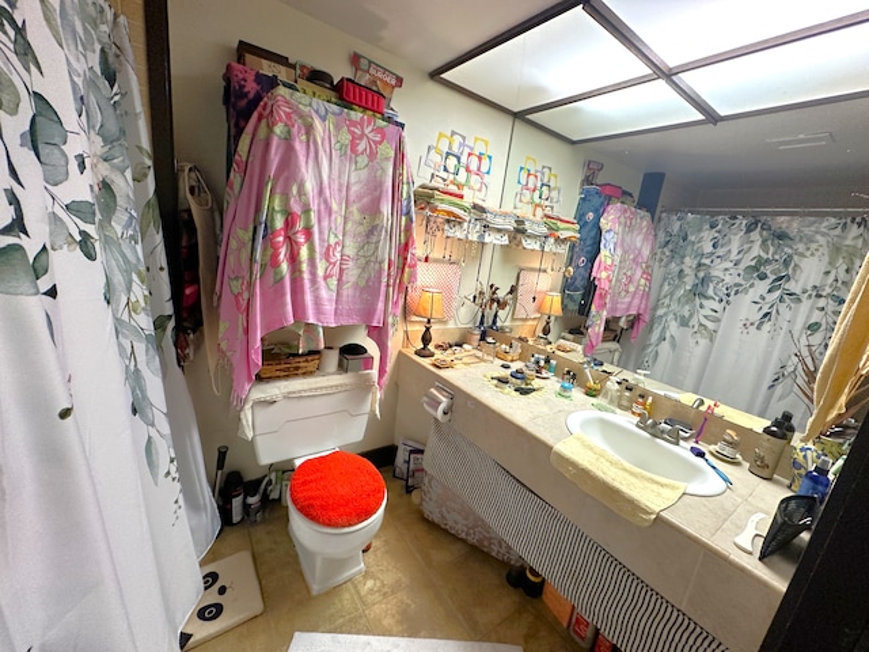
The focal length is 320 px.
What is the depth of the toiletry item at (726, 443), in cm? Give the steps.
Opposite edges: (728, 429), (728, 459)
Real size parallel to the image plane: about 10.8 cm
Apparent size = 459 - 429 = 30 px
Distance from the camera = focal length * real size / apparent size = 320 * 10.8 / 30 = 115.2 cm
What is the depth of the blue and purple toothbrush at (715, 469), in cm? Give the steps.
Opposite edges: (690, 446), (732, 484)
Real size parallel to the image plane: about 19.5 cm
Apparent size = sqrt((732 - 690)^2 + (484 - 446)^2) = 57 px
Distance from the camera = focal length * real size / apparent size = 320 * 19.5 / 57 = 109.5 cm
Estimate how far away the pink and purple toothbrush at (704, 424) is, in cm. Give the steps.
Opposite edges: (715, 401), (694, 442)
Real size parallel to the image plane: about 17.7 cm
Apparent size = sqrt((715 - 694)^2 + (442 - 401)^2) = 46 px
Distance from the camera = focal length * real size / apparent size = 320 * 17.7 / 46 = 123.1 cm
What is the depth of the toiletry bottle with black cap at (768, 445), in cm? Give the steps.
Opposite edges: (781, 419), (757, 477)
Real size parallel to the image plane: about 20.5 cm
Apparent size = sqrt((781 - 757)^2 + (477 - 419)^2) = 63 px
Distance from the camera = focal length * real size / apparent size = 320 * 20.5 / 63 = 104.1 cm
